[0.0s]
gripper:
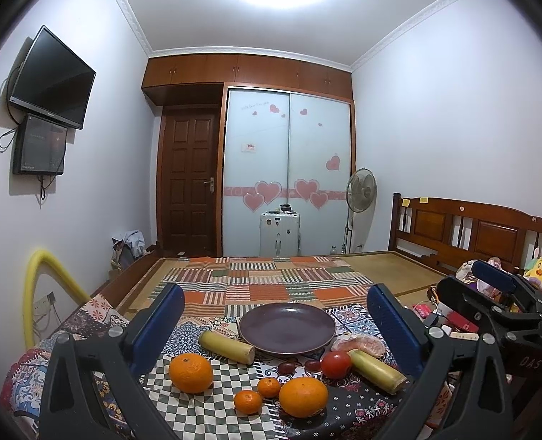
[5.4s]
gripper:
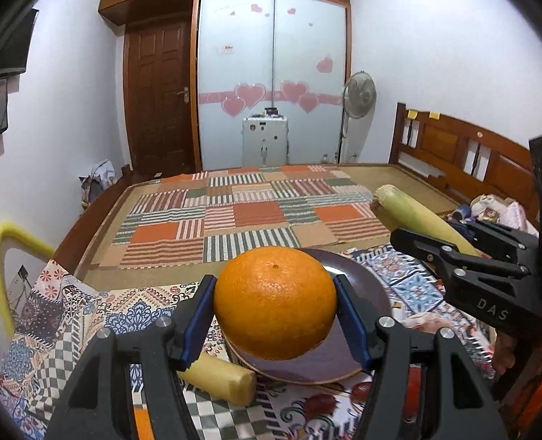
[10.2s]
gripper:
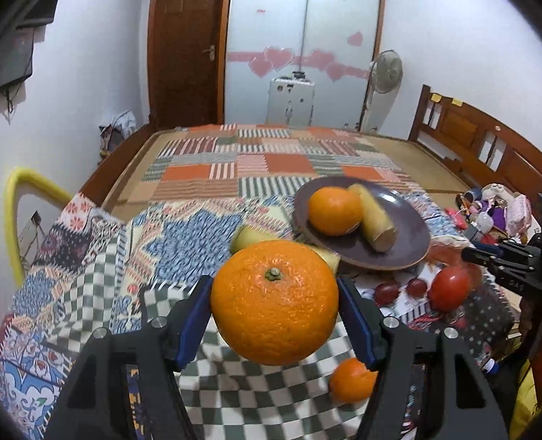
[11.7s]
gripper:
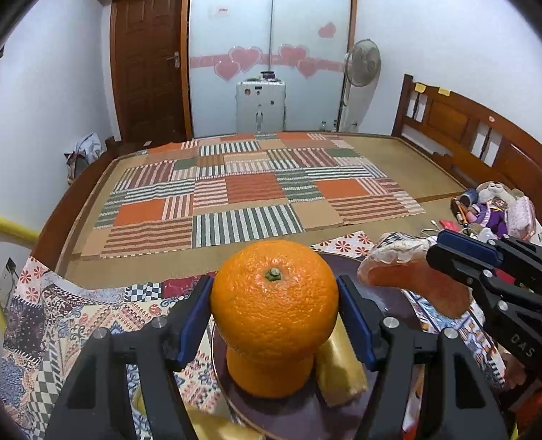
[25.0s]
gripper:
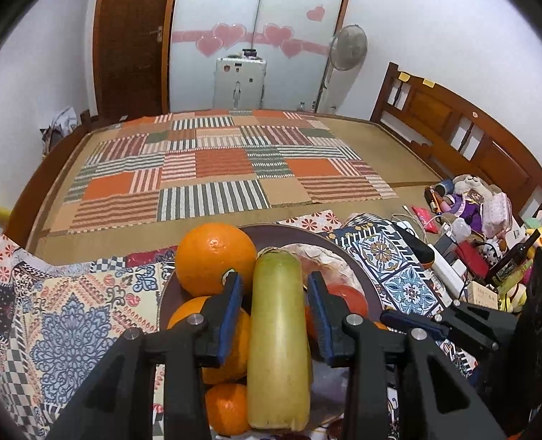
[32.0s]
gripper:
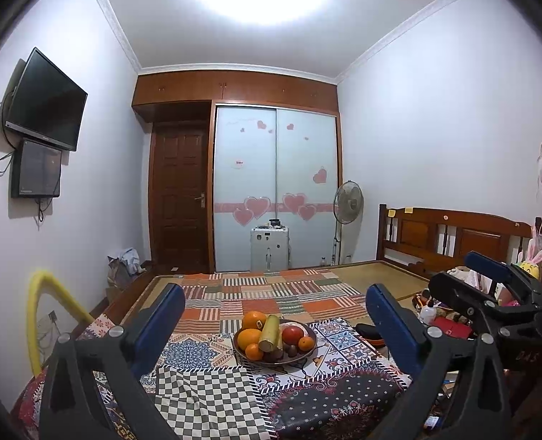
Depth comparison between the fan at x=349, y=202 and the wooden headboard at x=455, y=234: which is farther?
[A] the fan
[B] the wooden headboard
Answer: A
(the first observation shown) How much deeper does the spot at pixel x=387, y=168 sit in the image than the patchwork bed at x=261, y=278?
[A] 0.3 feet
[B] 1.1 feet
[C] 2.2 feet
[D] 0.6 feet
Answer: C
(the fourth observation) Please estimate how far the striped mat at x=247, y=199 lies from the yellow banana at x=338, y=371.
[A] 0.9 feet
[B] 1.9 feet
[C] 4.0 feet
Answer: B
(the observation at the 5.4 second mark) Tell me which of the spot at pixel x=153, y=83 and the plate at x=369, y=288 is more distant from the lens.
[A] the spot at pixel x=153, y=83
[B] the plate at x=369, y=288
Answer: A
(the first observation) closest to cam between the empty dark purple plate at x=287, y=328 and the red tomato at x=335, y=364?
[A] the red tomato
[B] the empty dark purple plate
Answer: A
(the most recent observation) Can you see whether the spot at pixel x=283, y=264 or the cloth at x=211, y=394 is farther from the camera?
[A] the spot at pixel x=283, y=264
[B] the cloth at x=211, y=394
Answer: A
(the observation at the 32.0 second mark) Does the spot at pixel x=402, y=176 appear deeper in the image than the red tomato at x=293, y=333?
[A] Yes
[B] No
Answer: A
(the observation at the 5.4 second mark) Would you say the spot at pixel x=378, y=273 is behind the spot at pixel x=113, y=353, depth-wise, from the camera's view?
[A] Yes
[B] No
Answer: A
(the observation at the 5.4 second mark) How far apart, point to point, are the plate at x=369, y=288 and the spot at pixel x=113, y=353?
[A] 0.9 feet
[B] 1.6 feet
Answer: A
